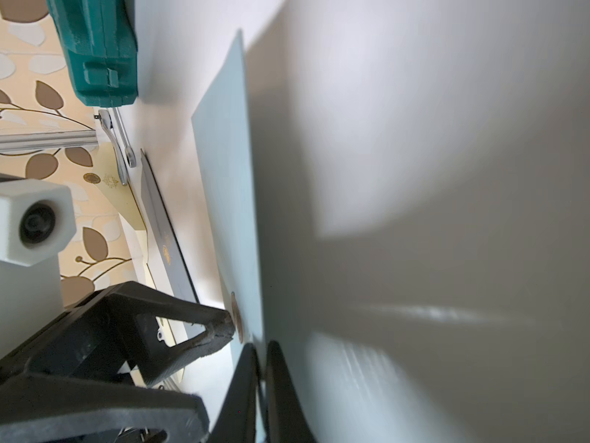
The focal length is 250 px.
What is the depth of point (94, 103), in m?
0.241
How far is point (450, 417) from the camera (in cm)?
7.0
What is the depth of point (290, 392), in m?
0.072
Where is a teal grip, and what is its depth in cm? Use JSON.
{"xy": [99, 43], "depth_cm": 20.5}
